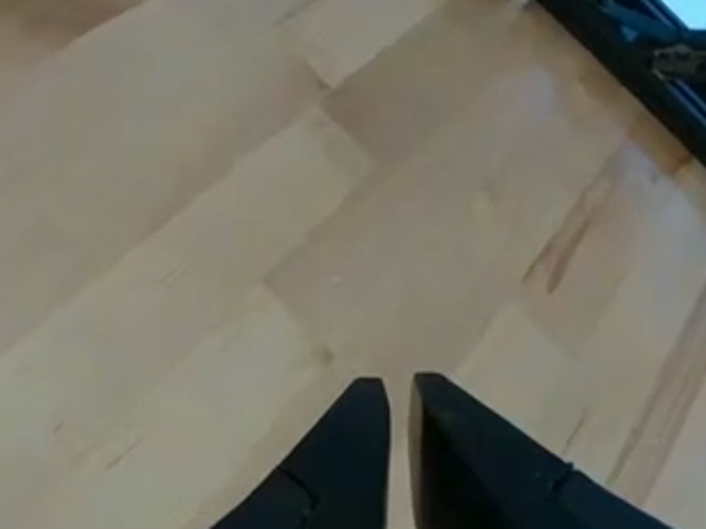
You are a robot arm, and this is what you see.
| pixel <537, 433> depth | 364 mm |
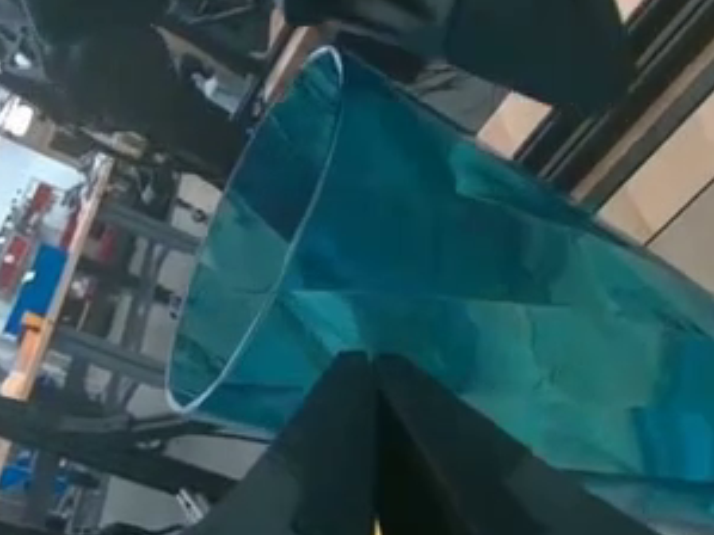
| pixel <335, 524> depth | 62 mm |
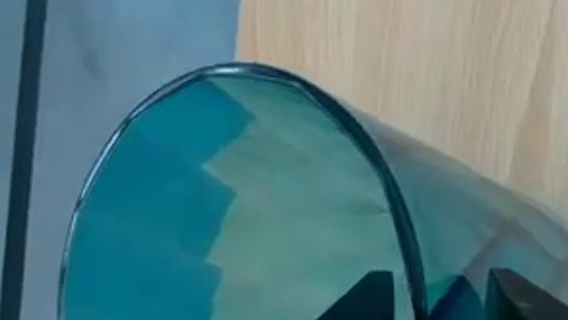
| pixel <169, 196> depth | 137 mm |
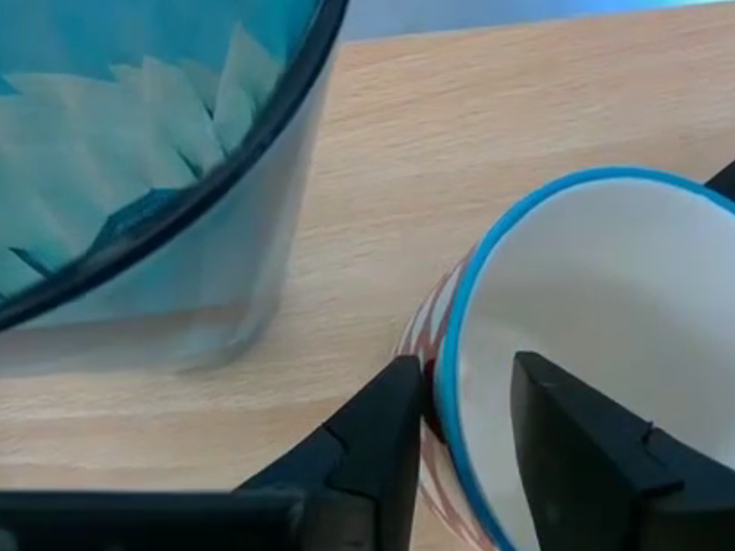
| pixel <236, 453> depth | 188 mm |
